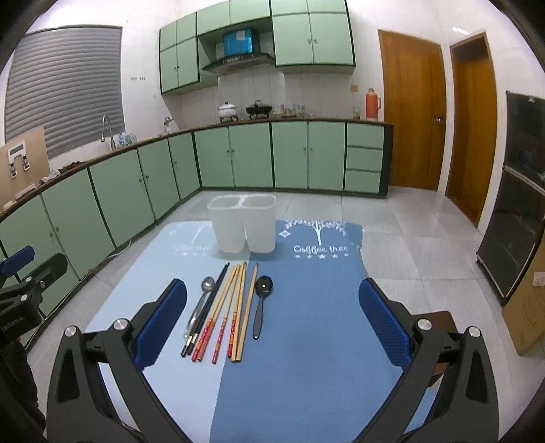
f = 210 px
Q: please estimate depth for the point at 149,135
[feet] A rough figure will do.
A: 7 ft
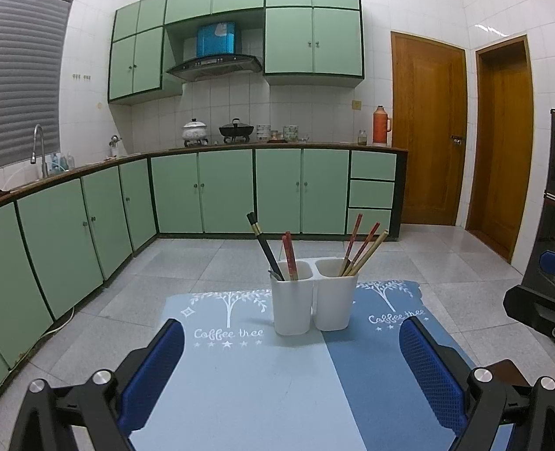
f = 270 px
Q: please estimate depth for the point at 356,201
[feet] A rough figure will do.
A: 7 ft
